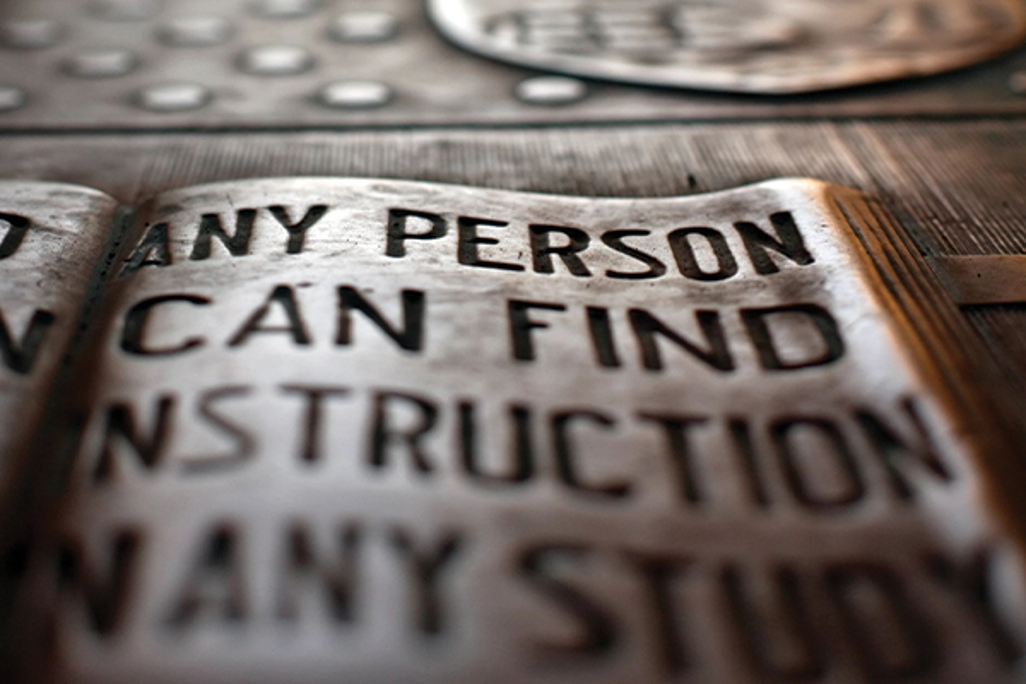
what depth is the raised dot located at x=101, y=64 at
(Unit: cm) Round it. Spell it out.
Forty-two centimetres.
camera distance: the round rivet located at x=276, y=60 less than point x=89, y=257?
No.
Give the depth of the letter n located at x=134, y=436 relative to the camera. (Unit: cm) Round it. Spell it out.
Twenty-eight centimetres.
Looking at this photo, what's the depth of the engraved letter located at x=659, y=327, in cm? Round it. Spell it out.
Thirty centimetres.
